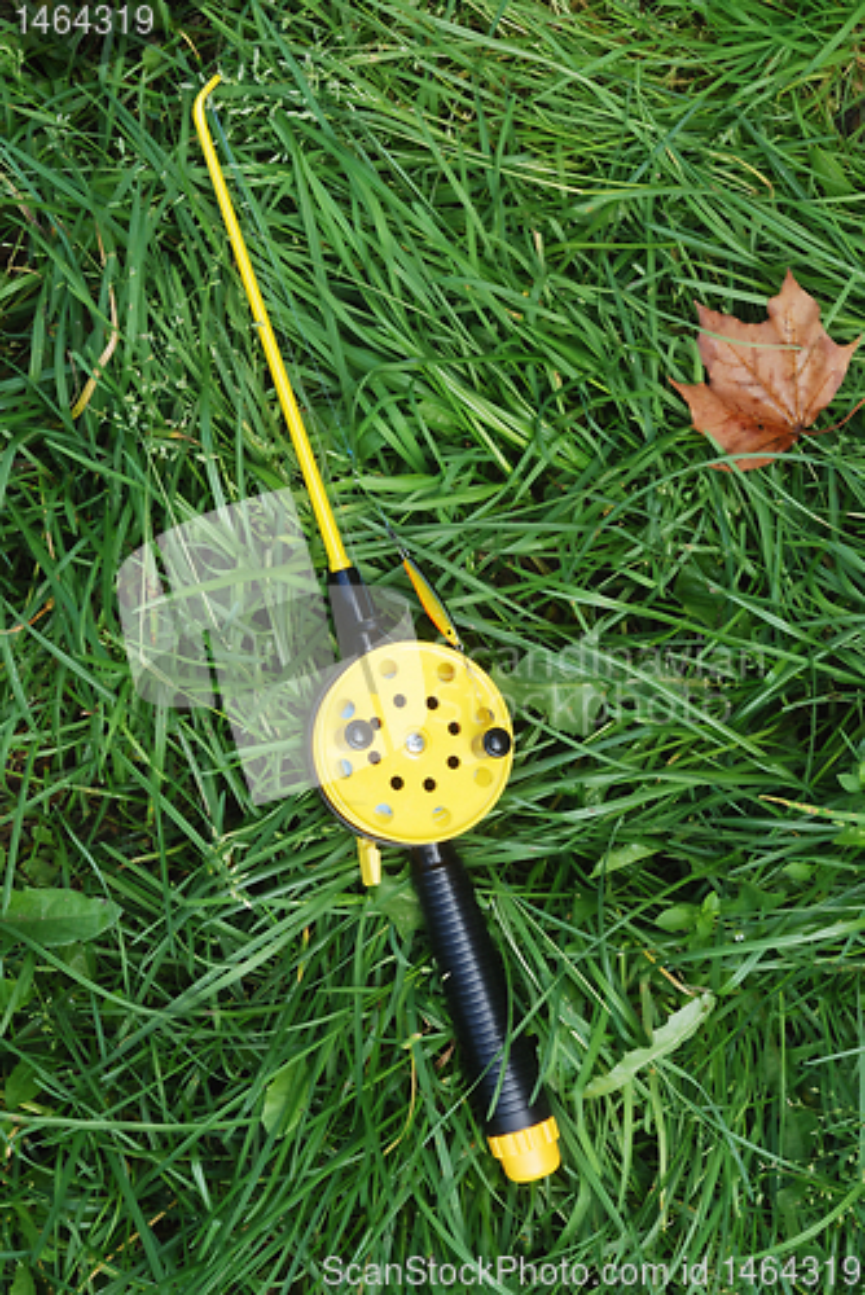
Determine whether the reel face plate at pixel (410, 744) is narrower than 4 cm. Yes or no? No.
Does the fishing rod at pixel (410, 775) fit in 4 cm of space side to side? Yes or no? No.
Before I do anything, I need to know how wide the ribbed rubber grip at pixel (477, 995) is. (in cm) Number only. 2.1
